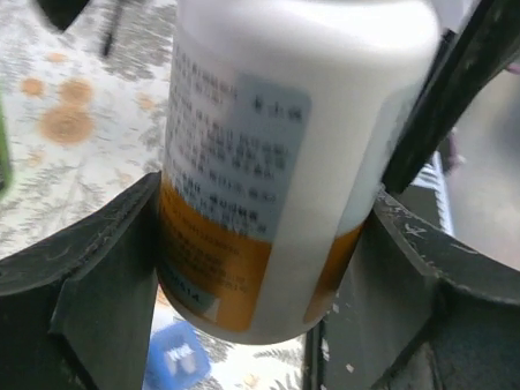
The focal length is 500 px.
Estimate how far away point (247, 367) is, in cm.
35.4
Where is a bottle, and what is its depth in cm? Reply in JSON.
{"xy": [309, 28], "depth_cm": 7.7}
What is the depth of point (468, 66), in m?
0.09
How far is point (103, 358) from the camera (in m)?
0.09
